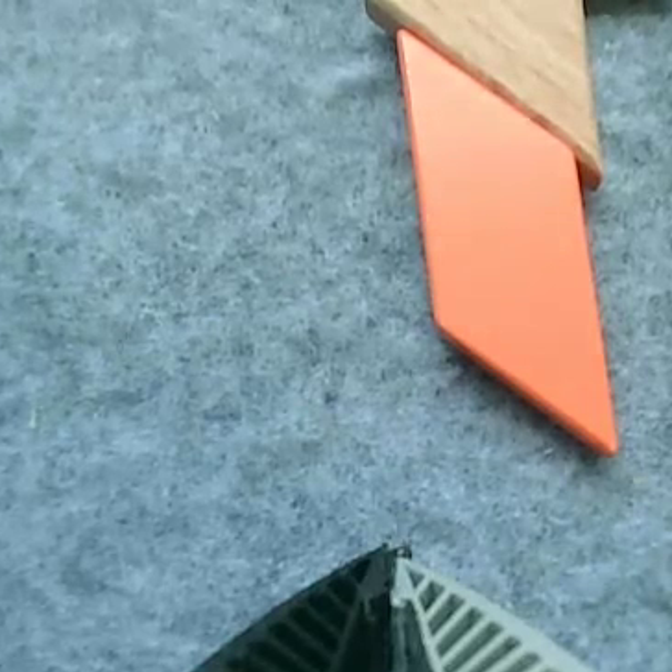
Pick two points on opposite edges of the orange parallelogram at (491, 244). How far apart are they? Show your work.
Physical span ~ 2.5 cm
Edge pixels: (424, 254), (585, 231)
Span in pixels = sqrt((585 - 424)**2 + (254 - 231)**2) = 163 px
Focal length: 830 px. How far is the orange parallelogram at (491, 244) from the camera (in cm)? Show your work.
Distance from the camera = focal length * physical span / span in pixels = 830 * 2.5 / 163 = 12.7 cm
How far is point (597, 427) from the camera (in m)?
0.126
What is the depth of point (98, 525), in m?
0.135
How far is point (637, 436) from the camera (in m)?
0.135
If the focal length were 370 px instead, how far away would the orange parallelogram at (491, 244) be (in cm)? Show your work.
Distance from the camera = focal length * physical span / span in pixels = 370 * 2.5 / 163 = 5.7 cm
